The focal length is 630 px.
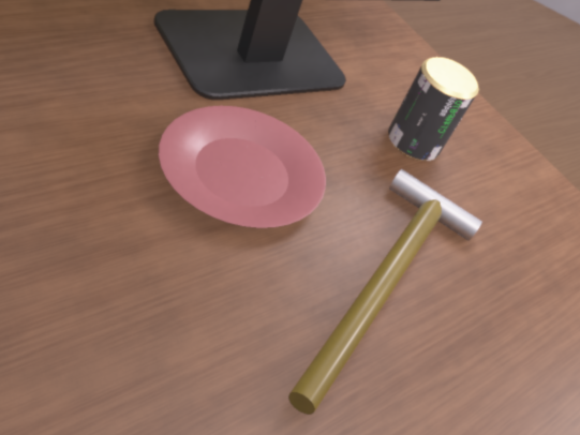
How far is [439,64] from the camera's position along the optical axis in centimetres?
73.2

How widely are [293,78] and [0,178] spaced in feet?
1.212

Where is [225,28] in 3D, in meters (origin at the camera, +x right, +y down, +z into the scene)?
(-0.084, -0.248, 0.830)

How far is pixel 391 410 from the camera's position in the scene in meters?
0.537

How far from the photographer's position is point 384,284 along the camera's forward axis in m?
0.596

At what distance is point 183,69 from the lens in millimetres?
751

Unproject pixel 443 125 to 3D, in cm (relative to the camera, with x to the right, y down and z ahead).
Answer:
(18.3, -10.9, 73.6)

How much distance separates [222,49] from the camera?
2.614 feet

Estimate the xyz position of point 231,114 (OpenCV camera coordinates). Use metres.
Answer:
(-0.066, -0.116, 0.712)

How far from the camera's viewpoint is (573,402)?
23.57 inches

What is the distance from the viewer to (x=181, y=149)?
658 mm

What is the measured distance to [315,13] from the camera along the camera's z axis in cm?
94.7

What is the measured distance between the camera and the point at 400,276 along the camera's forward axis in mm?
618
